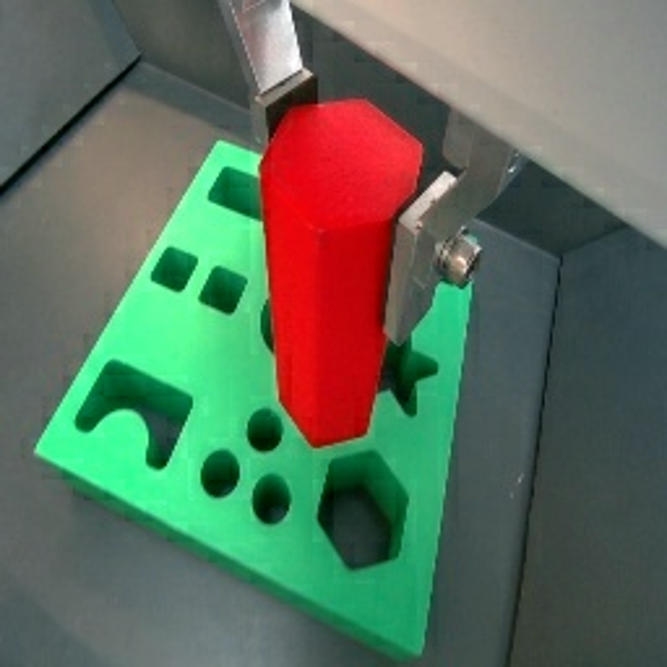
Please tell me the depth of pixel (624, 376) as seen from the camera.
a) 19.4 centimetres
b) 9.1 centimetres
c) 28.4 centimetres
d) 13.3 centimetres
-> c
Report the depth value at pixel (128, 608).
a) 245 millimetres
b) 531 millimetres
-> a
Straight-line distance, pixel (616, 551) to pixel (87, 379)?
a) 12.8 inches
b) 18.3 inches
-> a
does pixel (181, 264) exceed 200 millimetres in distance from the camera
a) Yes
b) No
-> a
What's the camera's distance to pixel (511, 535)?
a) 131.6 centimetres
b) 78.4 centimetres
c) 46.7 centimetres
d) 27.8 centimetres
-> d
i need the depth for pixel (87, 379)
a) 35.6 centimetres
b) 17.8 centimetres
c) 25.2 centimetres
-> c
